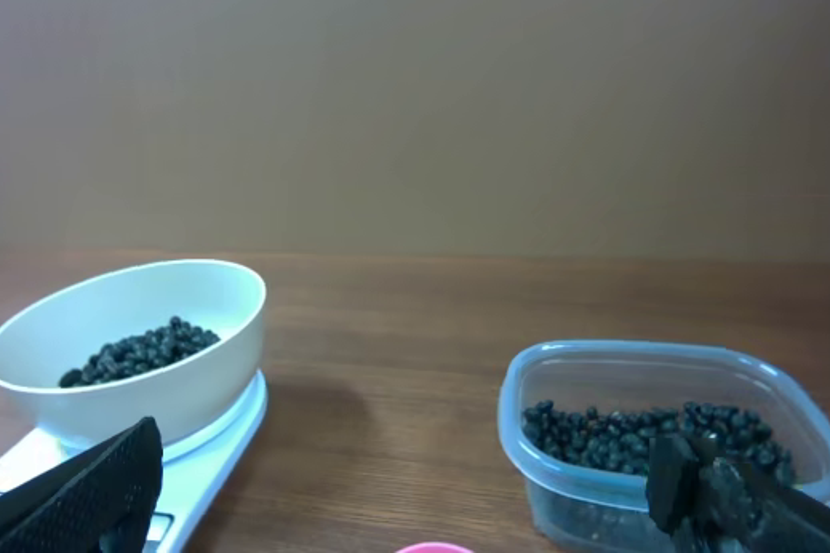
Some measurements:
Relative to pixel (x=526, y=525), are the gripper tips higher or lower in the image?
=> higher
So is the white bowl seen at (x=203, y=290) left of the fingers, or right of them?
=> left
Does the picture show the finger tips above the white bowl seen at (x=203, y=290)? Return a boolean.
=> false
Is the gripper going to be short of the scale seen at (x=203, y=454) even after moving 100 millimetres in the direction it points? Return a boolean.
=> true
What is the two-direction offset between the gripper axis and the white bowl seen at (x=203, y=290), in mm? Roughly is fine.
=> 168 millimetres to the left; 118 millimetres down
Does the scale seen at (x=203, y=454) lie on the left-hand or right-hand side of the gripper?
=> left
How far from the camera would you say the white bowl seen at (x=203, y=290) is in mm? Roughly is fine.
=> 411 millimetres
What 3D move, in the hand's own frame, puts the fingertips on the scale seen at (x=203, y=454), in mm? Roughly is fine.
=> 134 millimetres to the left; 175 millimetres down; 175 millimetres forward
